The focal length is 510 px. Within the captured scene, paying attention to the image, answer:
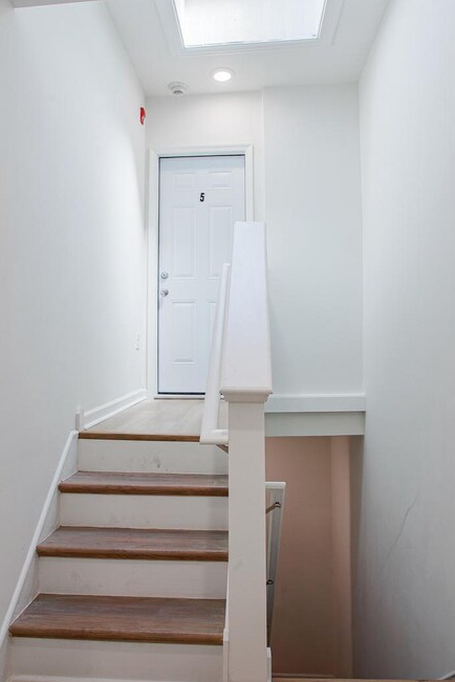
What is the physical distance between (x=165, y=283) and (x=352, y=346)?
58.6 inches

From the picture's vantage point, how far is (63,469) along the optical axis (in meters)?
2.20

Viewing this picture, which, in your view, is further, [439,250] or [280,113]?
[280,113]

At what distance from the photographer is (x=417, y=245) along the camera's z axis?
2247 mm

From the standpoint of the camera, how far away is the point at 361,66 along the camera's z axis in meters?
3.40

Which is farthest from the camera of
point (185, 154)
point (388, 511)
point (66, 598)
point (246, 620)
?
point (185, 154)

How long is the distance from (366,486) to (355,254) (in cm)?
155

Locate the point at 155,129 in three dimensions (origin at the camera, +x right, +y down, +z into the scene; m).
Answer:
(-0.55, -1.62, 3.89)

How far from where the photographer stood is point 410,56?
2.35m

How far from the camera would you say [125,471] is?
2.36 m

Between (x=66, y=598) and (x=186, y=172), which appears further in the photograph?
(x=186, y=172)

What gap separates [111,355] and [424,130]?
6.56 feet

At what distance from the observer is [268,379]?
1438 millimetres

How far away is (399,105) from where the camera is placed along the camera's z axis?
8.24 ft

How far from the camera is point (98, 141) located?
8.96ft

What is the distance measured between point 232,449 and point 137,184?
8.88ft

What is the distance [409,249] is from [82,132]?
5.46 ft

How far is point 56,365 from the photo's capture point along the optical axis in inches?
84.4

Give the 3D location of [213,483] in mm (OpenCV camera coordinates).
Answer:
(-59, 603, 2171)

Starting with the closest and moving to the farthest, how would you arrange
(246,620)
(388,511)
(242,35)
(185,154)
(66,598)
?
1. (246,620)
2. (66,598)
3. (388,511)
4. (242,35)
5. (185,154)

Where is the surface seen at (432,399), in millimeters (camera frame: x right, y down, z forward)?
(834, 238, 2073)

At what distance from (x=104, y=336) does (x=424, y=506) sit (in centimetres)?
182

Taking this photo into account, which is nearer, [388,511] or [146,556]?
[146,556]
